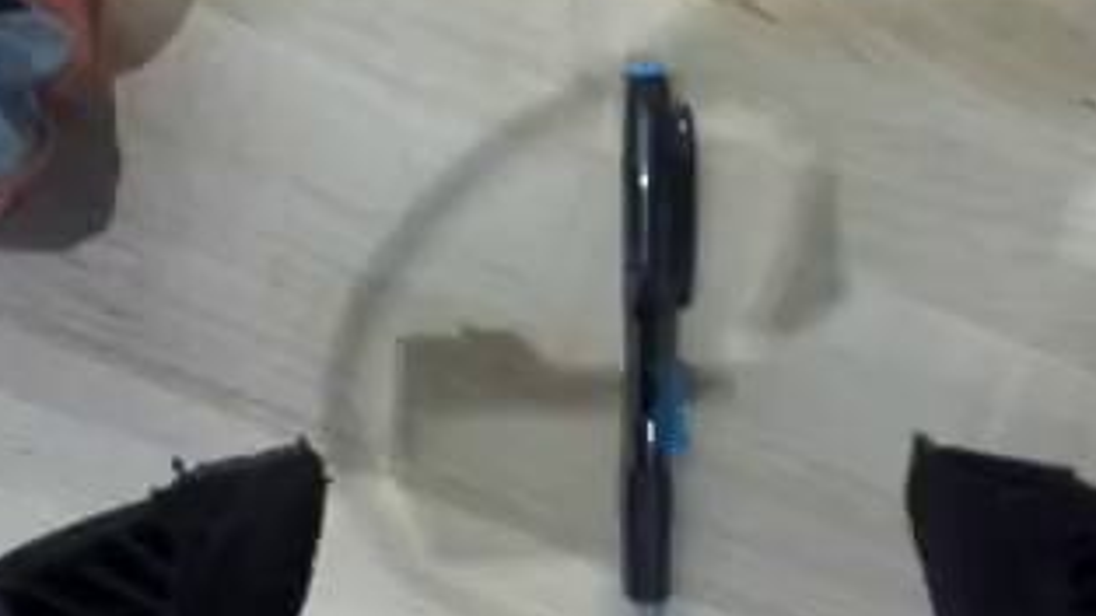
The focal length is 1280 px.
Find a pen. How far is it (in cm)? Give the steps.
Pixel: (653, 362)
Endpoints: (660, 68), (660, 614)
Apparent size = 614 − 68 = 546 px
Real size ≈ 13.0 cm
Distance = focal length × real size / apparent size = 1280 × 13.0 / 546 = 30.5 cm
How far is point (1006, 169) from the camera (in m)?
0.30
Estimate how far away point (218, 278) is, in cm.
31.1
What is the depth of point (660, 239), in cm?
29.7
